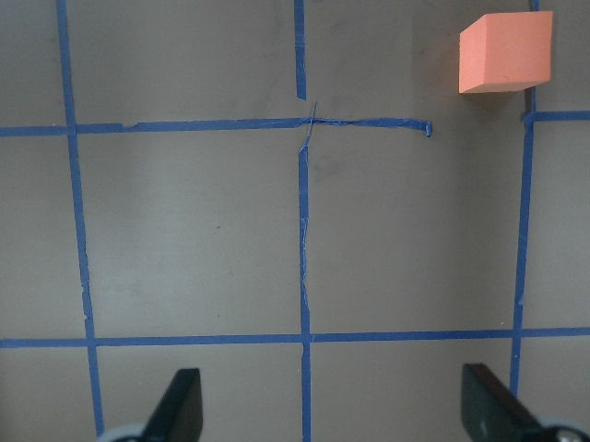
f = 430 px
The fingertips would draw even with the blue tape seen at (301, 37) after a forward move of 30 centimeters.
The lateral offset of the blue tape seen at (301, 37) from the gripper fingertips is 1 centimeter left.
The gripper is lined up with the orange block seen at (504, 50) once it moves 17 centimeters right and 19 centimeters up.
To line the gripper up with the blue tape seen at (301, 37) in its own frame, it must move 22 centimeters up.
